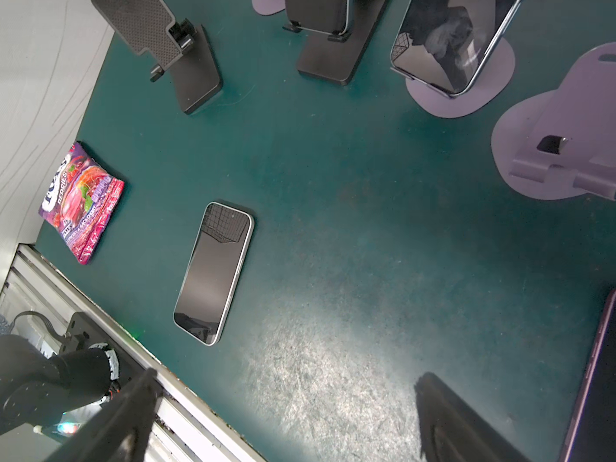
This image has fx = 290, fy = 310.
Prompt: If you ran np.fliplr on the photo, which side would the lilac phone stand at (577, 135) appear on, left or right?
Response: left

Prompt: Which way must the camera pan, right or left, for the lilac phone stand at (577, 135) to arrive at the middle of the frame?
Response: right

